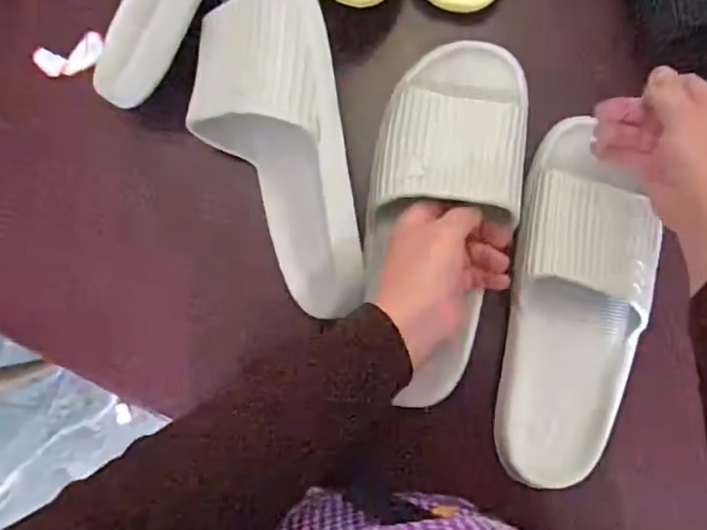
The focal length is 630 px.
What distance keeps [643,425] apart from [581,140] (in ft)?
0.76

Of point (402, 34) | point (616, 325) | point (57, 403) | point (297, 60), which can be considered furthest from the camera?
point (57, 403)

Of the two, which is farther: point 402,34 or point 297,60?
point 402,34

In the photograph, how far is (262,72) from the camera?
1.370 ft

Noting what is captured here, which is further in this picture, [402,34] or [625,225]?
[402,34]

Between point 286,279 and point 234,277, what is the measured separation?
1.61 inches

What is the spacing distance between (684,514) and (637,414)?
0.08 metres

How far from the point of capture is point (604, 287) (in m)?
0.44

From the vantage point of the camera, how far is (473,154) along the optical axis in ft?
1.45

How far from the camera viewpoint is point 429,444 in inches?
18.51

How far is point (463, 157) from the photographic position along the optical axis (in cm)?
44.4

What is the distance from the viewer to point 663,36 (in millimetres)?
460

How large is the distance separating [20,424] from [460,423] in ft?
3.55

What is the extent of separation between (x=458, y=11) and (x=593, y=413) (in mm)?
337

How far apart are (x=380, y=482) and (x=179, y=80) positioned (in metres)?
0.32

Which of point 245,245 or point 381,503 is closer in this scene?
point 381,503

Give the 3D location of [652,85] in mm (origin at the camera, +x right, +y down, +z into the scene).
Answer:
(200, -120, 392)

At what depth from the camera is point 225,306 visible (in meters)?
0.50

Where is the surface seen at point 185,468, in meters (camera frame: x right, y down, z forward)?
(-0.091, 0.114, 0.376)

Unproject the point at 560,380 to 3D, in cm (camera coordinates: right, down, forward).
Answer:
(16.1, 8.9, 47.2)

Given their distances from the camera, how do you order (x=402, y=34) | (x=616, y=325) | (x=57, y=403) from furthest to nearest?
1. (x=57, y=403)
2. (x=402, y=34)
3. (x=616, y=325)

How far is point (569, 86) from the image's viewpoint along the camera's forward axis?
1.663 feet

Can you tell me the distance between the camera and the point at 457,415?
0.48 metres
